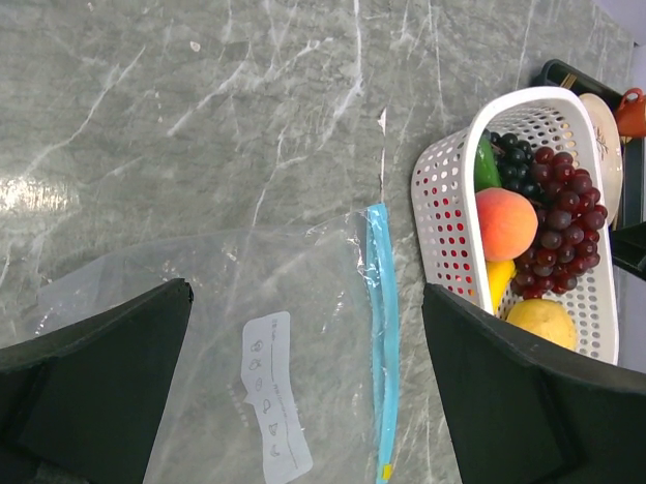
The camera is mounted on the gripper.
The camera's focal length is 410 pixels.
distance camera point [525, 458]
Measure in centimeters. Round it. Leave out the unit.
8
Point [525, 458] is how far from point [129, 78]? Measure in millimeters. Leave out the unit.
282
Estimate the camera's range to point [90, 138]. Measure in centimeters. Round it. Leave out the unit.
24
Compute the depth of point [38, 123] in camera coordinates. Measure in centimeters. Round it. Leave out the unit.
23
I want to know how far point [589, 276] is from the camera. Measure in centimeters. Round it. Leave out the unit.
48
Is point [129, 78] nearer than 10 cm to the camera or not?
No.
